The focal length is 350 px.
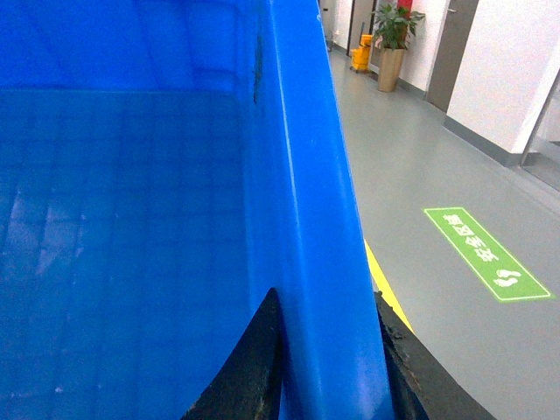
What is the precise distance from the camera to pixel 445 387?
6.6 cm

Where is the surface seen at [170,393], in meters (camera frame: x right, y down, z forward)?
(-0.064, 0.098, 0.195)

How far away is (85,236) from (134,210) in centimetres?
3.4

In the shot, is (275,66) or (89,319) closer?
(275,66)

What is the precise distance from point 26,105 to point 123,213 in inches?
4.58

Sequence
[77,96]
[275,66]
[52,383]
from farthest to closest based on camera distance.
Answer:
1. [77,96]
2. [52,383]
3. [275,66]

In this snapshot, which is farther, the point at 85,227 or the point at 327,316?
the point at 85,227

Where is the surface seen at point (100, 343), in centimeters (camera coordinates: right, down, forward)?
(-10.6, 7.3, 20.1)

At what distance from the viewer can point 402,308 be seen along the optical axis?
1.328m

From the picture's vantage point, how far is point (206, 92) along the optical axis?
266 mm

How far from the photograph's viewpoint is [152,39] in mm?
231

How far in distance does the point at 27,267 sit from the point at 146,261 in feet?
0.238

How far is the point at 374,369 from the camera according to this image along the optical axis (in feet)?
0.219

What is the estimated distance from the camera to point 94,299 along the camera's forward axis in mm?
209

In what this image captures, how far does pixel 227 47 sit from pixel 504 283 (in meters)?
1.606

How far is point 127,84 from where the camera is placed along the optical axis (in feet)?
0.854

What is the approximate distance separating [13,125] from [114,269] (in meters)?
0.137

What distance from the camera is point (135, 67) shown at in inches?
9.85

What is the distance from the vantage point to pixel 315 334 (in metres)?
0.068

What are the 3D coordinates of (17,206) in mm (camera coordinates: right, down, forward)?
(-178, -7, 232)

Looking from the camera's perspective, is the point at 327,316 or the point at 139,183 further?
the point at 139,183

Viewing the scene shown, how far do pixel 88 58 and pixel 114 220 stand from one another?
116mm

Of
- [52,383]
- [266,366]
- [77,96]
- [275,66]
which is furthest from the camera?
[77,96]
